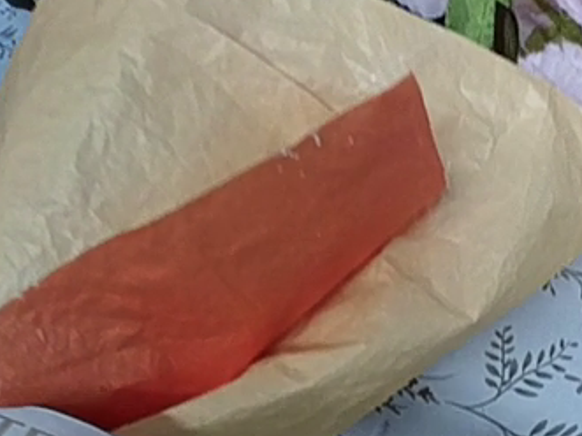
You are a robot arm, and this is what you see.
**Question:** Which is the closer of the two, the point at (43, 187) or the point at (32, 81)?
(A) the point at (32, 81)
(B) the point at (43, 187)
**Answer:** B

**Question:** Depth of the point at (247, 85) from the viewer?
(A) 15.6 centimetres
(B) 7.1 centimetres
(C) 10.5 centimetres
**Answer:** A

**Question:** What's the distance from my viewpoint to the point at (540, 85)?
(A) 8.7 centimetres
(B) 16.1 centimetres
**Answer:** B

**Question:** Please tell me the depth of the point at (250, 74) as seen from the camera.
(A) 8.6 centimetres
(B) 15.6 centimetres
**Answer:** B

**Question:** Taking depth into account, what's the distance between the point at (43, 187) and the point at (169, 145)?
(A) 6.8 centimetres
(B) 3.4 centimetres
**Answer:** B

**Question:** So how far away from us is the point at (183, 43) in this picture?
(A) 7.5 centimetres
(B) 15.1 centimetres
(C) 30.4 centimetres
(D) 61.2 centimetres
**Answer:** B

**Question:** What's the range from the camera to the point at (169, 145)?
(A) 14.8 centimetres
(B) 22.9 centimetres
**Answer:** A

